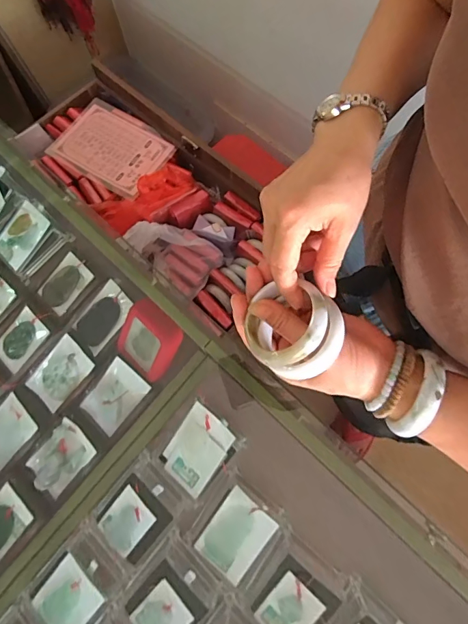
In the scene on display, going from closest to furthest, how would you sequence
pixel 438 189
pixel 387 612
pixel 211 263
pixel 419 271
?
pixel 438 189 → pixel 419 271 → pixel 387 612 → pixel 211 263

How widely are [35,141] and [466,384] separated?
79.4cm

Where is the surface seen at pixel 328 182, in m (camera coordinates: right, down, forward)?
(0.068, -0.098, 0.284)

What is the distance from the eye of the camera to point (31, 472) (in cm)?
52.5

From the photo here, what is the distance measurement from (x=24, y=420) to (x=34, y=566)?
148mm

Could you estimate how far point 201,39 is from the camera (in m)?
0.866

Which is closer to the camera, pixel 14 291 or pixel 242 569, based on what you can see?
pixel 242 569

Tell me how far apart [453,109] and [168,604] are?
1.628 ft

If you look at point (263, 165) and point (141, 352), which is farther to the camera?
point (263, 165)

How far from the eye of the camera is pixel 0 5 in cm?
84.3

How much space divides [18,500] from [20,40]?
3.509 feet

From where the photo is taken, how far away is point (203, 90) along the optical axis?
1.033m

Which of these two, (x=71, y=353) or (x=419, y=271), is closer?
(x=419, y=271)

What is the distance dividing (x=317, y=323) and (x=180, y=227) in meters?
0.479

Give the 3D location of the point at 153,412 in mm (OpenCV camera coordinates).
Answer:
(-96, 105, 529)

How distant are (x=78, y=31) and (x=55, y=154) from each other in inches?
22.22

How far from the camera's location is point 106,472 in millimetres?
524

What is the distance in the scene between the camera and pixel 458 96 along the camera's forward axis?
0.193 meters

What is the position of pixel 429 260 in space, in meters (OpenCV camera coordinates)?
(0.146, -0.044, 0.306)

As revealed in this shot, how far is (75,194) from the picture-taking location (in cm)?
71.8

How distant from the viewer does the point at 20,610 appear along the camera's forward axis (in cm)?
51.2

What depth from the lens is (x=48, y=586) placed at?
1.607ft

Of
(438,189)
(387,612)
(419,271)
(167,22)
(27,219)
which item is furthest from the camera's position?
(167,22)
